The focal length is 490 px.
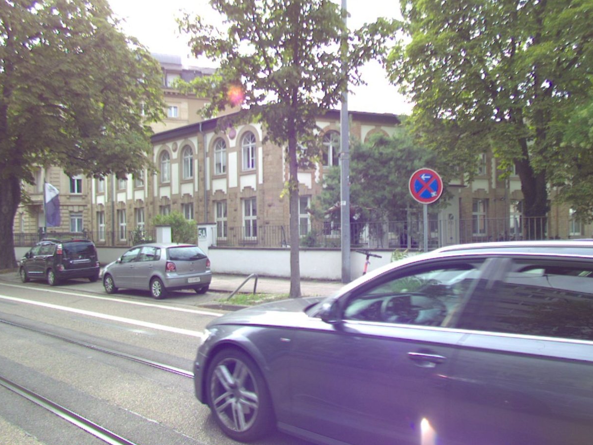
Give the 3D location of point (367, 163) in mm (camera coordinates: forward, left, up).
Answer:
(20404, -2912, 2339)

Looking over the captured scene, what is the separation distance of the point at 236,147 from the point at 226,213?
4.92 metres

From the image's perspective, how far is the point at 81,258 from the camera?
17.5 m

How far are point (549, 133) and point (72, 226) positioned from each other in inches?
1670

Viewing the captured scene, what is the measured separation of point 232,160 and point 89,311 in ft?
57.6

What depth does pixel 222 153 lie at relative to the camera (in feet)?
93.3

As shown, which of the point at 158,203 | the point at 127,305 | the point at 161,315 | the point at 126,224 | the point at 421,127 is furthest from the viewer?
the point at 126,224

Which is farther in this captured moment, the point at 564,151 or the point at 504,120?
the point at 504,120

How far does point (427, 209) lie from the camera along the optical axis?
63.6 ft

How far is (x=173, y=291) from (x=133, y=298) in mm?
1615

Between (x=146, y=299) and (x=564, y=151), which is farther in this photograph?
(x=564, y=151)

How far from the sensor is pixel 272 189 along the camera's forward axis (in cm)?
2529

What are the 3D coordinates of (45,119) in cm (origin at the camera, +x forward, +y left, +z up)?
(2153, 1102, 437)

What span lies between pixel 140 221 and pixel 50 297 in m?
21.5

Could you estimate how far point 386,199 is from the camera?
1994 cm

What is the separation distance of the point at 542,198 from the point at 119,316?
726 inches

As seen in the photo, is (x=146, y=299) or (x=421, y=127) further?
(x=421, y=127)

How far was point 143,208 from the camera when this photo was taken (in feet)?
110

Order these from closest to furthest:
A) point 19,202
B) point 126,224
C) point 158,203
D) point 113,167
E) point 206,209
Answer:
point 113,167 → point 19,202 → point 206,209 → point 158,203 → point 126,224

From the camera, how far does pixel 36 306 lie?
11441 mm

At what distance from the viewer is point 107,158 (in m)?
19.7

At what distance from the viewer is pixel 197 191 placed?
96.7 feet

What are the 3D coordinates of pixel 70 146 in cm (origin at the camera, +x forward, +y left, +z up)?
(2036, 938, 307)
